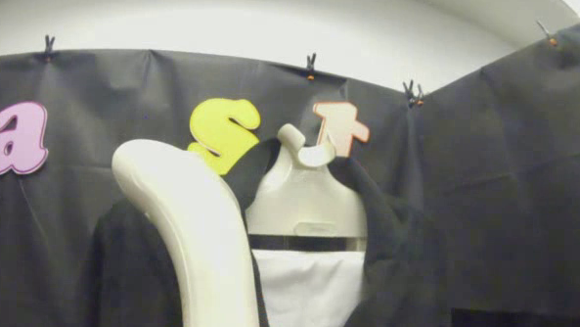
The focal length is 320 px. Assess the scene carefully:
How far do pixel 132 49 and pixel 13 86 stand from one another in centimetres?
37.1

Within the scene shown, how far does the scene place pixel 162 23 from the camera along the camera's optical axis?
0.837m

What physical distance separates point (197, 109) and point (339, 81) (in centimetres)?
47.3

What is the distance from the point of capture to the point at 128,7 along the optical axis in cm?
82.2

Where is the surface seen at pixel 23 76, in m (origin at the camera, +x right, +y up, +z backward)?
(-0.714, 0.328, -0.619)

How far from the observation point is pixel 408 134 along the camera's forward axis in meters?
1.022

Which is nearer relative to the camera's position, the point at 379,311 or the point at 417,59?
the point at 379,311

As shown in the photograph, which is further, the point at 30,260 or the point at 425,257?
the point at 30,260

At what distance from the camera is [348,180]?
0.338 m

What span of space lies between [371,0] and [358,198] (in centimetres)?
123.7

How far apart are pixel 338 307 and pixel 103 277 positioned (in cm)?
21.8

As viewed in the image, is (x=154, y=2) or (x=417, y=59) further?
(x=417, y=59)

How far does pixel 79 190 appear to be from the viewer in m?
0.602

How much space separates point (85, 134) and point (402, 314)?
2.496 ft

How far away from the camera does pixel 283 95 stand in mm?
871

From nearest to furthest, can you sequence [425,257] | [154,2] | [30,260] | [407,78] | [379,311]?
[379,311] → [425,257] → [30,260] → [154,2] → [407,78]

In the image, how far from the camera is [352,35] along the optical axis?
42.10 inches

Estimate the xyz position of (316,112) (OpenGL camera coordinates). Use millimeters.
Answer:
(78, 168, -888)

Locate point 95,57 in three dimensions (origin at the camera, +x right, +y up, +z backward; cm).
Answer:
(-51.8, 37.2, -71.8)

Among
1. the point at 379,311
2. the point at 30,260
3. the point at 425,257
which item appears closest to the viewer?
the point at 379,311

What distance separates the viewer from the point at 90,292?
0.229m

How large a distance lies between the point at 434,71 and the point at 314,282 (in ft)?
3.981

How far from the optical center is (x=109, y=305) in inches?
8.20
